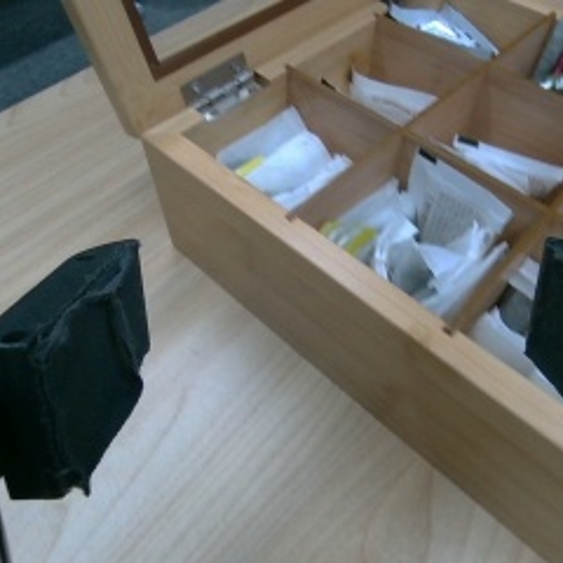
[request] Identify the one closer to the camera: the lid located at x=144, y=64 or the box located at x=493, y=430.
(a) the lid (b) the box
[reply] (b) the box
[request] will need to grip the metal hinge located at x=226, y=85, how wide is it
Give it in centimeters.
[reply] 1.8cm
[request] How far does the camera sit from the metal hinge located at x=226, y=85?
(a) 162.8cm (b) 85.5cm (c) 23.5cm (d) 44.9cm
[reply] (c) 23.5cm
